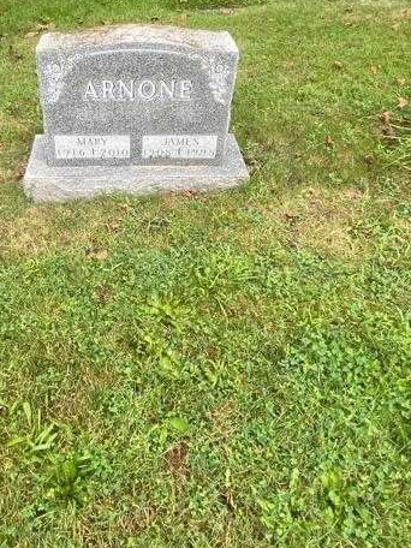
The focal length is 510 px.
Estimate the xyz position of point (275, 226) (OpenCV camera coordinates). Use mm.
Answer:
(421, -330, 3271)

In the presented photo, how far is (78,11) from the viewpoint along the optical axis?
6498 millimetres

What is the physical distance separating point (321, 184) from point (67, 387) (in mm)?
2229

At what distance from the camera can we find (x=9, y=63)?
16.6 feet

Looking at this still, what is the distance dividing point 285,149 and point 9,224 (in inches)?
84.1

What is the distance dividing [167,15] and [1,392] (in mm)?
5724

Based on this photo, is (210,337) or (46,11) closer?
(210,337)

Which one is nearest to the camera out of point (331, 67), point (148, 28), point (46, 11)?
point (148, 28)

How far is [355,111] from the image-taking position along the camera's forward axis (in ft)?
14.4

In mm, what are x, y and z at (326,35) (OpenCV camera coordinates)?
(1423, -2848, 5803)

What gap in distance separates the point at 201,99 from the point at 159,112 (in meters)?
0.29

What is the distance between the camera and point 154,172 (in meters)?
3.45

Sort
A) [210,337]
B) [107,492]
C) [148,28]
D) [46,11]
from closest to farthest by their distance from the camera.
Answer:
[107,492], [210,337], [148,28], [46,11]

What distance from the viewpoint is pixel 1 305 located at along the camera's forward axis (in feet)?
8.67

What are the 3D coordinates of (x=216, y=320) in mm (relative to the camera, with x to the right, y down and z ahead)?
(38, 201, 2692)

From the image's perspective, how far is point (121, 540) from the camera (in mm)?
1977

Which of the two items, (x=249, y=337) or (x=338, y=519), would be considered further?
(x=249, y=337)

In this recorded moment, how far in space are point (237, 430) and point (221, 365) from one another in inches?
11.9

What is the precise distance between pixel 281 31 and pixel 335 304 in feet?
14.4

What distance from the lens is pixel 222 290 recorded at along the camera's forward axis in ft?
9.30

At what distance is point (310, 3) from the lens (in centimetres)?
688

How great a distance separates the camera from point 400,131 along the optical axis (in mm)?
4150
